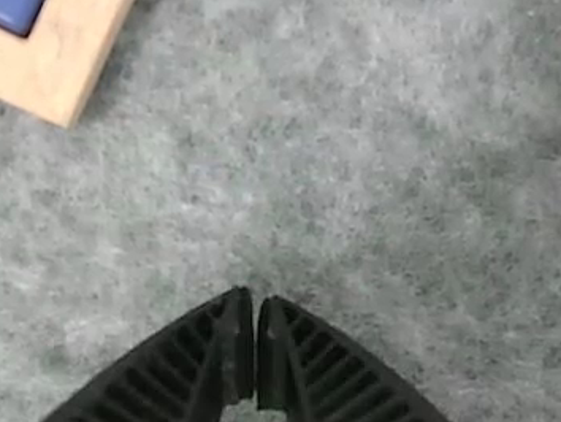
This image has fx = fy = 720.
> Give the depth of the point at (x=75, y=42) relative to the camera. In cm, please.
11.3 cm
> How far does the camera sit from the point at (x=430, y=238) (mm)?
133 mm
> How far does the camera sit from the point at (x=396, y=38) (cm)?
12.8 cm
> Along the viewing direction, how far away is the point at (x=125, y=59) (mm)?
122 mm
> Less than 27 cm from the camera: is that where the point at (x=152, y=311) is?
yes
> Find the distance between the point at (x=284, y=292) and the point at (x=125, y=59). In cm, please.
4.9 cm
